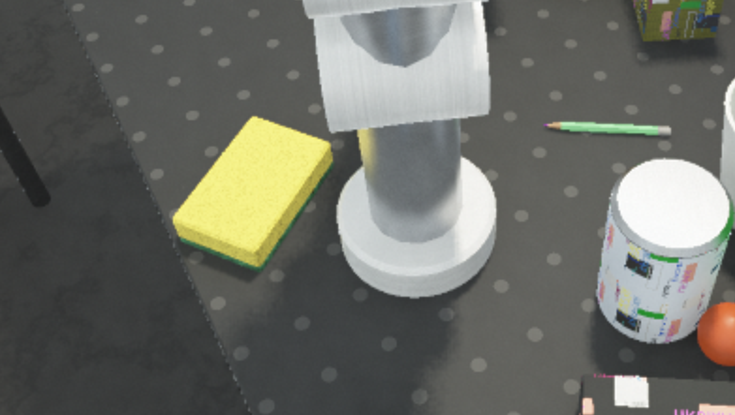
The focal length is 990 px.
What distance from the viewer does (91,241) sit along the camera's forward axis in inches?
60.61

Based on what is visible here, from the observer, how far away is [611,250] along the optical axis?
1.979 ft

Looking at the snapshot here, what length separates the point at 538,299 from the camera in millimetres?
677

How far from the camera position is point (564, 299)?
67.5 centimetres

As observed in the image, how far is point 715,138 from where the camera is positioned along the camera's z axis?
0.744 m
